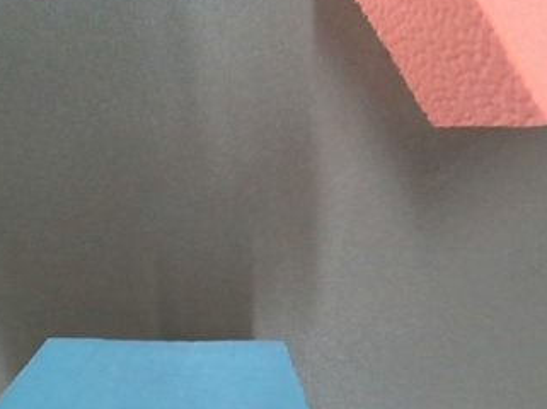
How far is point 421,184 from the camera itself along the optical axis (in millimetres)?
195

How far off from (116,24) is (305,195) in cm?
7.0

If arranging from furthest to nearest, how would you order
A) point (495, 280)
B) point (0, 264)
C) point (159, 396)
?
1. point (495, 280)
2. point (0, 264)
3. point (159, 396)

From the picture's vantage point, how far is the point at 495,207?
199mm

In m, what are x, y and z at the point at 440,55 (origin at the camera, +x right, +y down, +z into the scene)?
(0.038, -0.034, 0.160)

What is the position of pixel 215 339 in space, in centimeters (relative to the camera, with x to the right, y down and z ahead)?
(-1.7, 4.0, 19.0)

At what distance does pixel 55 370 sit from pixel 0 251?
57mm

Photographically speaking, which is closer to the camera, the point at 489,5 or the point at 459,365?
the point at 489,5

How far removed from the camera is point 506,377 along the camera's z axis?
0.206 meters

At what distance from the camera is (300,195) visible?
0.190 m

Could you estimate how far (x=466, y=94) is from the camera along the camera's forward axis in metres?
0.160

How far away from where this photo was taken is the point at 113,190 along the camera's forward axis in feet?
0.596

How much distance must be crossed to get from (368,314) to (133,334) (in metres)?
0.069

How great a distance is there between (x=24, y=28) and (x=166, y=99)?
0.042m

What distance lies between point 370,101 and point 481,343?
3.14 inches

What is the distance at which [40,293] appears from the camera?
7.14 inches

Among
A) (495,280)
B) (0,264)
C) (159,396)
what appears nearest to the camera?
(159,396)

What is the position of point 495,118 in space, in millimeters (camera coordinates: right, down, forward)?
(49, -19, 155)

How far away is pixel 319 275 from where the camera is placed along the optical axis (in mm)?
193

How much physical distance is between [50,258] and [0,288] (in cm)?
1.7

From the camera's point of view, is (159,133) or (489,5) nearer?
(489,5)

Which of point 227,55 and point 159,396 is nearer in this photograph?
point 159,396

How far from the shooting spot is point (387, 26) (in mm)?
178
